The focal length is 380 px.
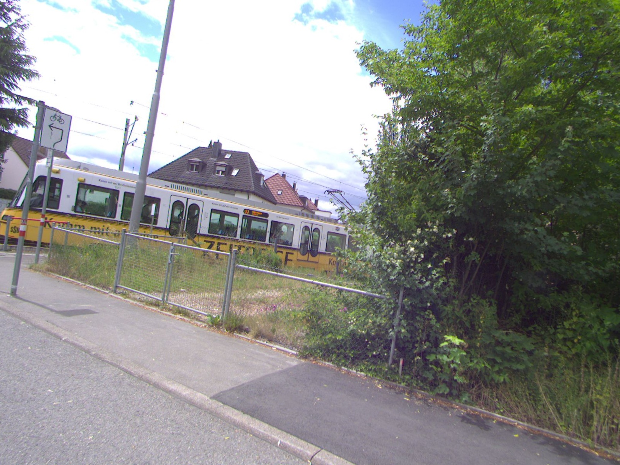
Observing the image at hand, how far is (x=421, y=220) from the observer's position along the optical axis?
4.66 meters

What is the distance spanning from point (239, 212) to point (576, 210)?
17.1 metres

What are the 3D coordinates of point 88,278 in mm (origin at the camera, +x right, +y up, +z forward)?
(-4651, -923, 8167)

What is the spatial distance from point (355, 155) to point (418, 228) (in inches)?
45.5

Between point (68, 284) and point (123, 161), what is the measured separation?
1682cm

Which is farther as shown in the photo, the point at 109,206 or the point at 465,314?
the point at 109,206

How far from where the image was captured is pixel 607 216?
4456mm

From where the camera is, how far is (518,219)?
14.5 ft

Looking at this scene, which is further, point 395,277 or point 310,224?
point 310,224

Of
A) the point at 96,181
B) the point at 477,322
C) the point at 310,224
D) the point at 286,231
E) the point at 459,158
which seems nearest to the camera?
the point at 459,158

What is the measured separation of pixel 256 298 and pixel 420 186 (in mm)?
5065

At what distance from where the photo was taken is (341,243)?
918 inches

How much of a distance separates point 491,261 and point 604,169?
161cm

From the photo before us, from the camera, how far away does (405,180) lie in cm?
541

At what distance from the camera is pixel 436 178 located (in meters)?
4.82

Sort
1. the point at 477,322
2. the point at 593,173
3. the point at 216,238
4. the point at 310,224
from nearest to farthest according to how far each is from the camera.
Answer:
the point at 477,322
the point at 593,173
the point at 216,238
the point at 310,224

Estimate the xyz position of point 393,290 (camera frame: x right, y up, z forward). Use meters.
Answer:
(0.97, -0.65, 4.39)

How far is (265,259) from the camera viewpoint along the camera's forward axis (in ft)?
48.5

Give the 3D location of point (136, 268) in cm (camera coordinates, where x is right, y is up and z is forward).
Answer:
(-447, -91, 1002)

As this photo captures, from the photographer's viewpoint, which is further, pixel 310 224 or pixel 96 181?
pixel 310 224

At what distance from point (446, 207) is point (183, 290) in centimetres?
620

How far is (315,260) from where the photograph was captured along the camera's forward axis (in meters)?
22.4

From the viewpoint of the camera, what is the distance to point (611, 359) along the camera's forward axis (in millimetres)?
4238
